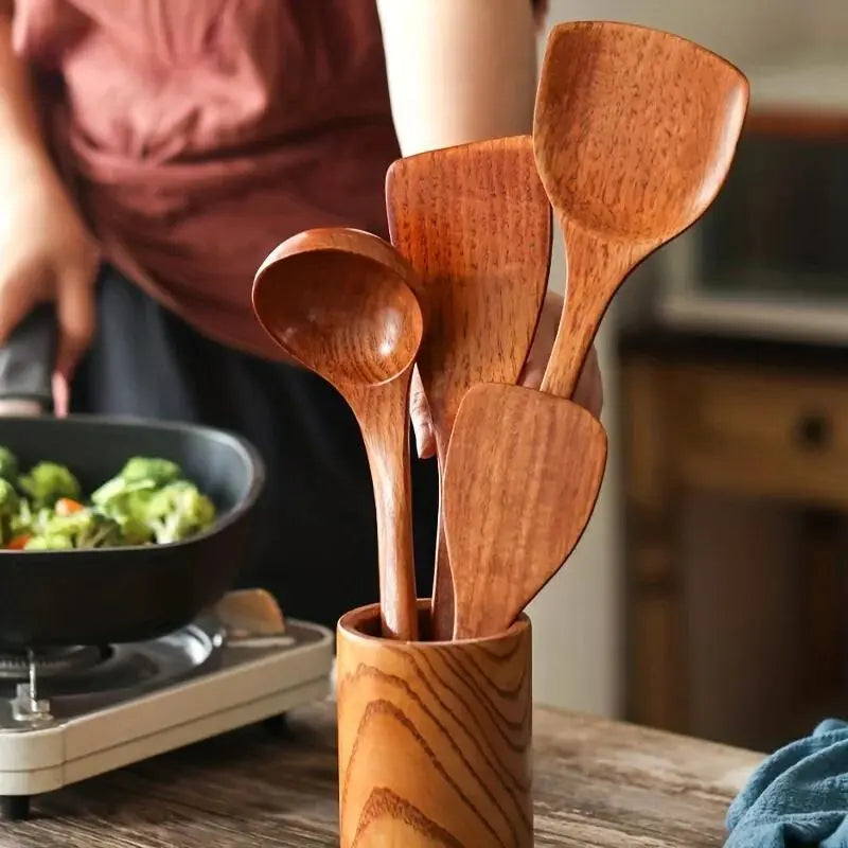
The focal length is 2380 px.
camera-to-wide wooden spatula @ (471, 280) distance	3.8 feet
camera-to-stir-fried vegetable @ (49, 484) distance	5.0 feet
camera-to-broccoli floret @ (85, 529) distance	4.6 feet
